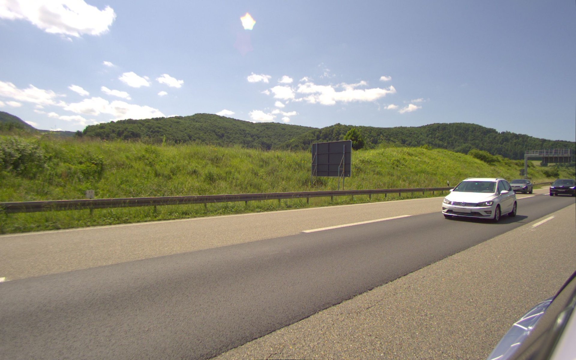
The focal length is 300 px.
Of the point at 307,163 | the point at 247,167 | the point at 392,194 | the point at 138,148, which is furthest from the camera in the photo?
the point at 307,163

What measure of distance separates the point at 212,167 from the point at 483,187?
44.8 feet

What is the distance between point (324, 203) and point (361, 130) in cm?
4001

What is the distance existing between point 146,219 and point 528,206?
18.9 meters

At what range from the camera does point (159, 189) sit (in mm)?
14028

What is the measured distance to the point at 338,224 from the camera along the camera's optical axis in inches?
372

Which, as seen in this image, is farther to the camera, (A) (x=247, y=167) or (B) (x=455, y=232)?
(A) (x=247, y=167)

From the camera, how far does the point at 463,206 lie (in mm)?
10734

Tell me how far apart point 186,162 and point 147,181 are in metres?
3.30

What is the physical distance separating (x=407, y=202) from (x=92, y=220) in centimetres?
1600

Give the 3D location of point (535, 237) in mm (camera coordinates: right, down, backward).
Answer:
(6325, 1483, -7512)

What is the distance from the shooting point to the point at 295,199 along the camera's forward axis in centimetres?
1597

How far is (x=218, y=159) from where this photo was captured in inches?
765

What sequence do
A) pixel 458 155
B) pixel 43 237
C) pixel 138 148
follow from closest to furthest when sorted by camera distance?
1. pixel 43 237
2. pixel 138 148
3. pixel 458 155

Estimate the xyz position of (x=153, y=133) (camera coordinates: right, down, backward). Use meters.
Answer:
(-7.71, -2.40, -17.50)

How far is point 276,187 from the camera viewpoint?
19116mm

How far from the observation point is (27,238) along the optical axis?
7.26m

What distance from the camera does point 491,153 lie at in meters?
76.7

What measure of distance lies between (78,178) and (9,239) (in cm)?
616

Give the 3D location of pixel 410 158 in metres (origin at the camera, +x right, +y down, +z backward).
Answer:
(16.13, -2.16, -37.90)

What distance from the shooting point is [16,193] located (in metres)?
11.0

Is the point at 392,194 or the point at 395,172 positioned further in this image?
the point at 395,172

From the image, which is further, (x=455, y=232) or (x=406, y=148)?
(x=406, y=148)
